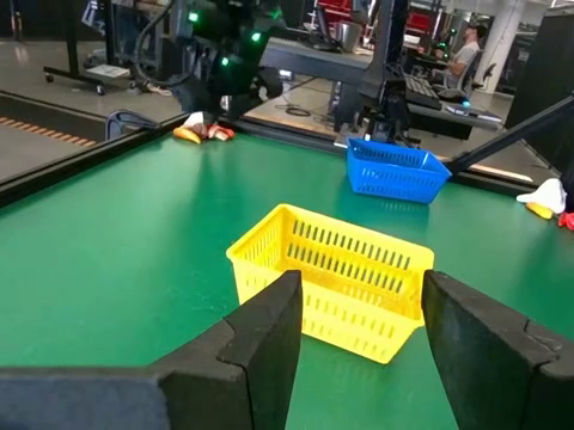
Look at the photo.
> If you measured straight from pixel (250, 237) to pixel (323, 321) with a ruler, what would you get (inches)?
3.5
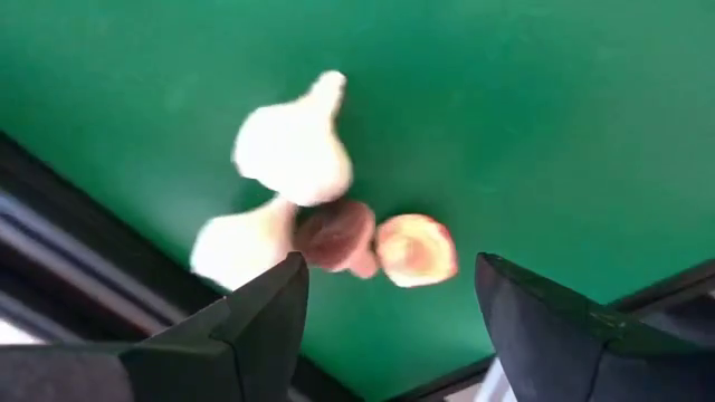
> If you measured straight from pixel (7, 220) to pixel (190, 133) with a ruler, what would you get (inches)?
3.2
